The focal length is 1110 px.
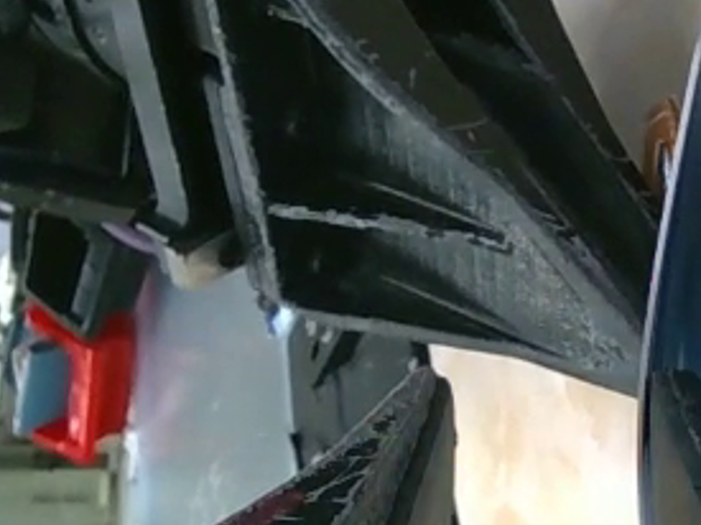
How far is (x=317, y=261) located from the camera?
0.732ft

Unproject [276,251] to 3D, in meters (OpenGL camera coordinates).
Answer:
(-0.013, 0.002, -0.219)

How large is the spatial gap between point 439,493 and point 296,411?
0.322m

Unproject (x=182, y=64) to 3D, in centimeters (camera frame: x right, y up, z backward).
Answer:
(-3.0, 3.7, -21.4)

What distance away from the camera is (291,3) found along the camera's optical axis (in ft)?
0.643

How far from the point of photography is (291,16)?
197 mm

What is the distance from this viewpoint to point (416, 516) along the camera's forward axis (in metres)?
0.115

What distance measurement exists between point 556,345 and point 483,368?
106mm

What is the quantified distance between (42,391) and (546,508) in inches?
29.16

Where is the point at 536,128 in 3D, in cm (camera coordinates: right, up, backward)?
(3.4, 2.5, -20.0)

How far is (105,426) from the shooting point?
0.926 meters

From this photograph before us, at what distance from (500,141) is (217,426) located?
441 mm

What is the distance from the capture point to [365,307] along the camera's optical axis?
8.66 inches

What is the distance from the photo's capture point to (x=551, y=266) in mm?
187

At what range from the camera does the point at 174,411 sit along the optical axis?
729mm

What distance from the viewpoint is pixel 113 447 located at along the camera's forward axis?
38.09 inches
